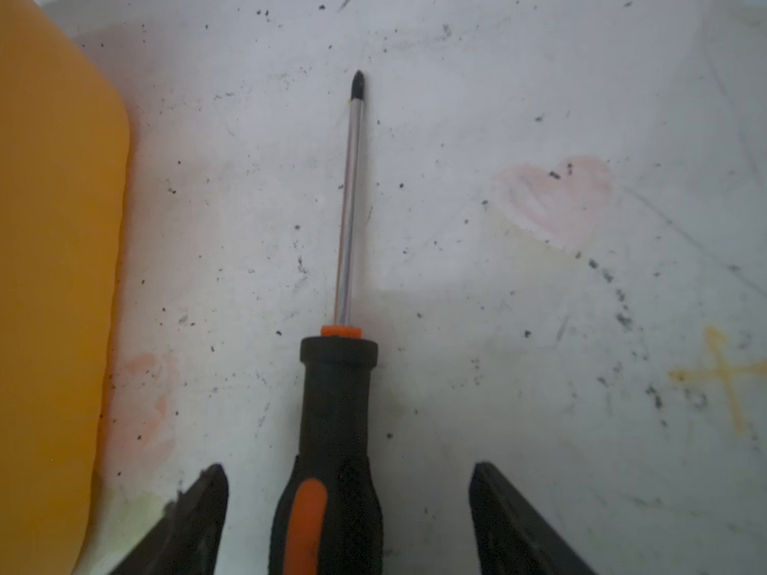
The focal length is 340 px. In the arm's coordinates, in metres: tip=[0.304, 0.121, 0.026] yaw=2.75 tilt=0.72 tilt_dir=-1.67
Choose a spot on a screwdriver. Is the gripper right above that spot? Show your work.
Screwdriver: at (335, 413)
Going straight down, the gripper lands at: (346, 479)
Gap right in the picture ≈ -0.003 m
Gap up in the picture ≈ 0.016 m
Picture right, in the arm's axes = (cos(yaw), sin(yaw)) = (cos(2.75), sin(2.75)) = (-0.924, 0.382)
Picture up, in the arm's axes = (-sin(yaw), cos(yaw)) = (-0.382, -0.924)
Move = gap right * picture right + gap up * picture up = -0.003 * (-0.924, 0.382) + 0.016 * (-0.382, -0.924) = (-0.003, -0.016) m
Target = tip + move = (0.304, 0.121) + (-0.003, -0.016) = (0.301, 0.105) m
Distance to move = sqrt((-0.003)^2 + (-0.016)^2) = 0.016 m
Lined up (within 0.02 m)? 0.016 < 0.02, so yes
